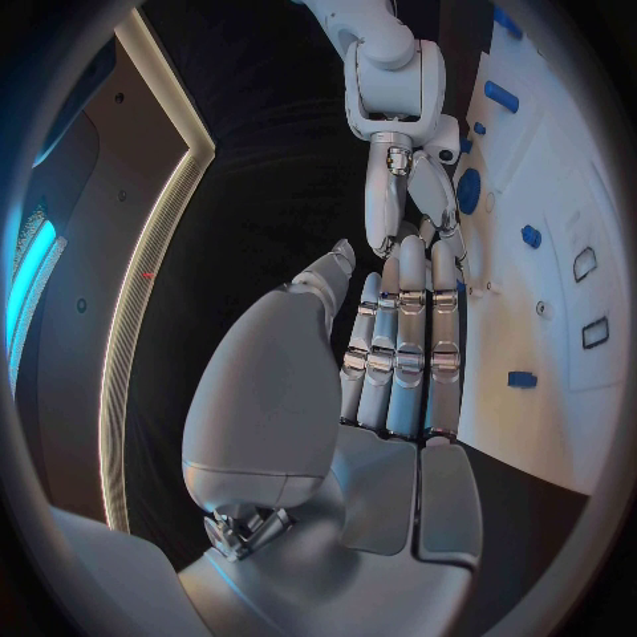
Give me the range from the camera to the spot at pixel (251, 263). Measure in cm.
84.1

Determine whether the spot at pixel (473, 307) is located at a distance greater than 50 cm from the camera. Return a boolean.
False

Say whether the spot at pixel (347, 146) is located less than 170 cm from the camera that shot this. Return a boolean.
True

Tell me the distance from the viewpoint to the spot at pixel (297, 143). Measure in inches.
37.8

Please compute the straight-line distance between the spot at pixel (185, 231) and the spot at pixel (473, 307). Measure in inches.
60.4

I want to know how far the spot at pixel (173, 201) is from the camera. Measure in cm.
96.3

